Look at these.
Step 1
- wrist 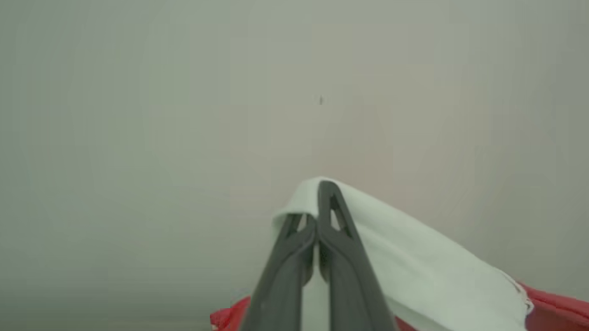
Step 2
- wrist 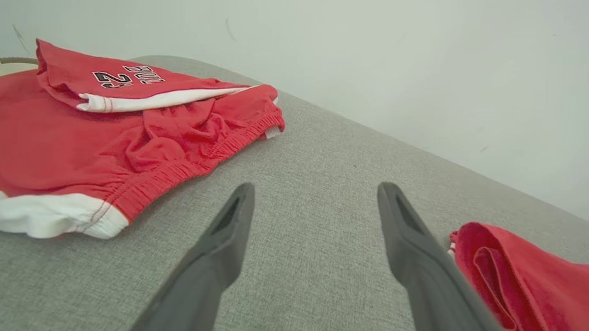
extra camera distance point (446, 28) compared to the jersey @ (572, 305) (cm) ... 33.7
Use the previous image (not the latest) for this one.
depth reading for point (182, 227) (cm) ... 40.9
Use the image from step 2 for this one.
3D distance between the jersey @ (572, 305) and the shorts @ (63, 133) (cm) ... 35.8
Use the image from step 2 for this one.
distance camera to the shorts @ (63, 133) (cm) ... 20.7
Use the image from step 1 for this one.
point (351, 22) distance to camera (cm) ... 39.9
